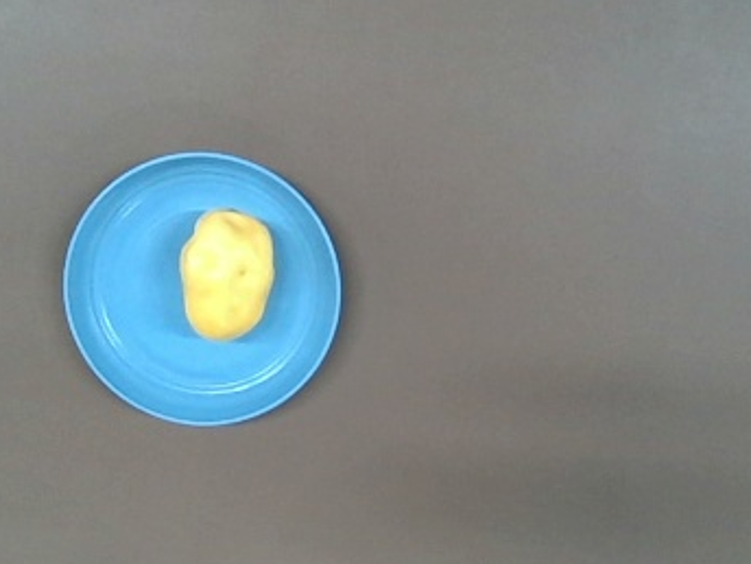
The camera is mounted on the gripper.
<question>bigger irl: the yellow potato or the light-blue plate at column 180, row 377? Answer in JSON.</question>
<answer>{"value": "light-blue plate"}</answer>
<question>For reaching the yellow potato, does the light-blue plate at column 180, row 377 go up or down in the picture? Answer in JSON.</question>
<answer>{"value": "up"}</answer>
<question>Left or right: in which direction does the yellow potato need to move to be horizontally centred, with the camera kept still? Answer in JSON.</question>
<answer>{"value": "right"}</answer>
